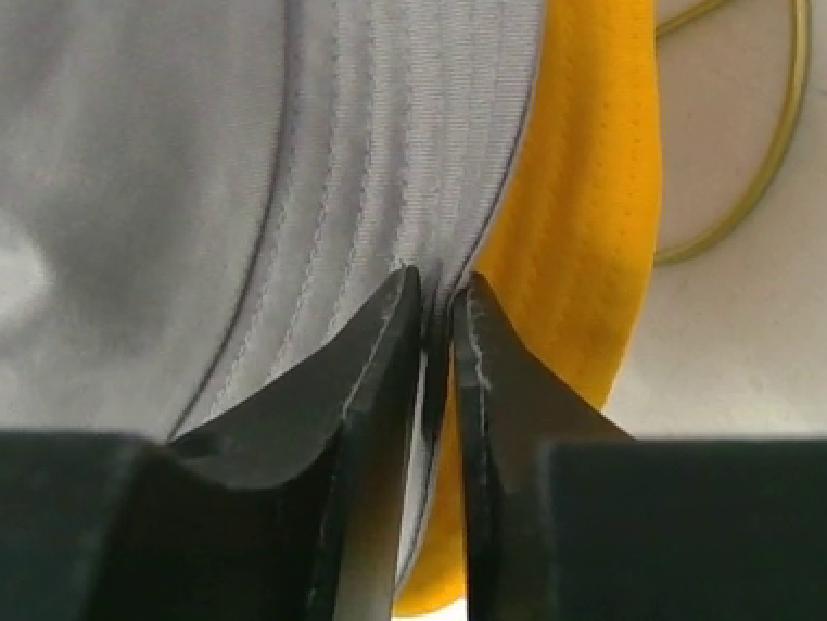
Moving sideways at a steady speed, the grey fabric seen at (68, 222) would exit the picture slowest by heading which way, right or left?
Right
If this image were displayed normally, would the part of the grey fabric seen at (68, 222) show up on the left or right half?
Left
